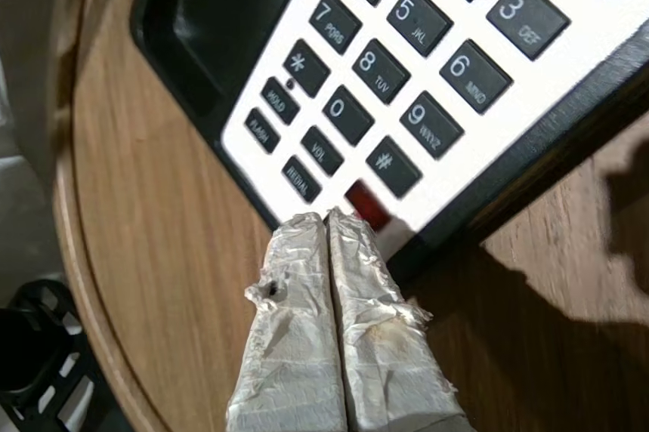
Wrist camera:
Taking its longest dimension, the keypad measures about 15 millimeters.
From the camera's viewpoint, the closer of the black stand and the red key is the red key.
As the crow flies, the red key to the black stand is 498 millimeters.
